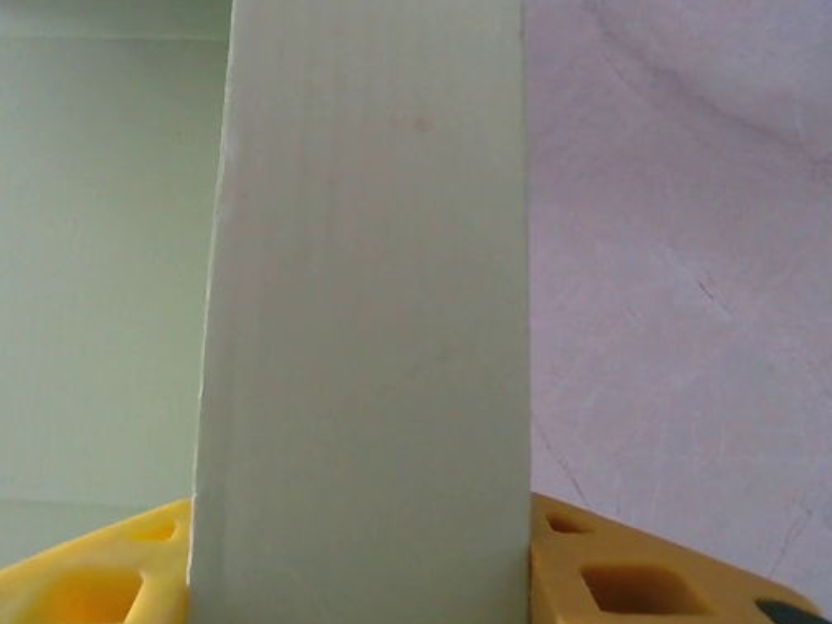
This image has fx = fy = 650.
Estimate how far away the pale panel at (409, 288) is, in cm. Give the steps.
Actual span ≈ 3.7 cm
Edges: (212, 285), (527, 290)
Span in pixels = √((527 − 212)² + (290 − 285)²) = 315 px
Depth = focal length × actual span ÷ span in pixels = 650 × 3.7 ÷ 315 = 7.6 cm
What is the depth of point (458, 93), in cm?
8.1
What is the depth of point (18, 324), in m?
0.170
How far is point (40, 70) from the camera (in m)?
0.180
